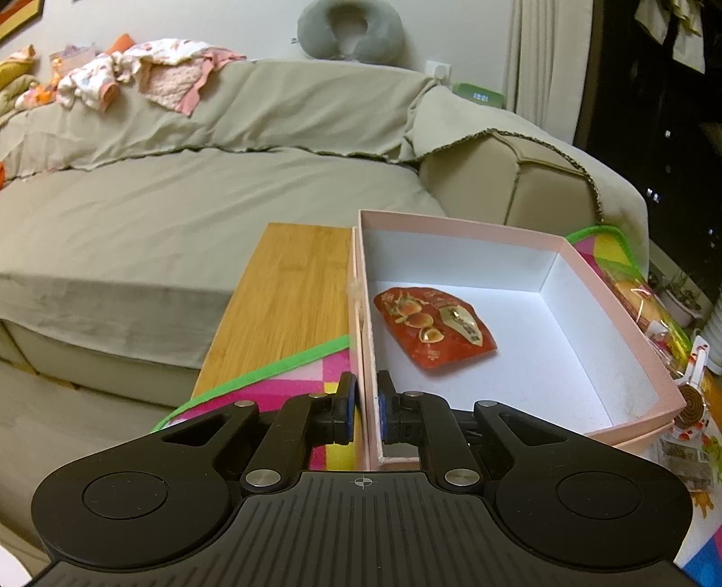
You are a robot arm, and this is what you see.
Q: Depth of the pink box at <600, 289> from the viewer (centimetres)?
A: 21.3
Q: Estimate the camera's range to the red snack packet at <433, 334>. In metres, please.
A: 0.222
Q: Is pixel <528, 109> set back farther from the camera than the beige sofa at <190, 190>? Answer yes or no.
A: yes
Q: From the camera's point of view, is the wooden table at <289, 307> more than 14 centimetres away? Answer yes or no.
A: yes
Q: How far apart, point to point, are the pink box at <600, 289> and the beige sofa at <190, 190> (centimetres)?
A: 67.2
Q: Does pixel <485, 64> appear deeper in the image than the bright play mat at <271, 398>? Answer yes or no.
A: yes
